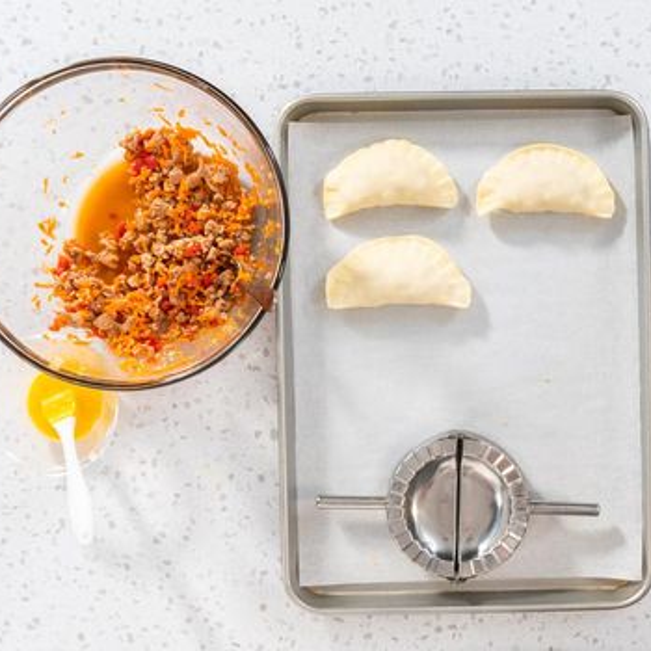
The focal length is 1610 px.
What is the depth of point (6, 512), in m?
1.444
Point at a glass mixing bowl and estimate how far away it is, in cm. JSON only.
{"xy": [54, 181], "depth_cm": 137.1}
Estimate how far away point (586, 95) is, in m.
1.408
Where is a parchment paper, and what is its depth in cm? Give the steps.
Pixel: (473, 356)
Edge pixels: (458, 114), (488, 579)
Span in pixels = √((488 - 458)² + (579 - 114)²) = 466 px
Real span ≈ 41.2 cm
Distance = focal length × real span / span in pixels = 1610 × 41.2 / 466 = 142.3 cm
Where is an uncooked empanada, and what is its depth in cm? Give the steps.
Pixel: (397, 276)
Edge pixels: (326, 278), (464, 274)
Span in pixels = √((464 - 326)² + (278 - 274)²) = 138 px
Real span ≈ 12.0 cm
Distance = focal length × real span / span in pixels = 1610 × 12.0 / 138 = 140.0 cm
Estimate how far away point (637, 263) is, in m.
1.420
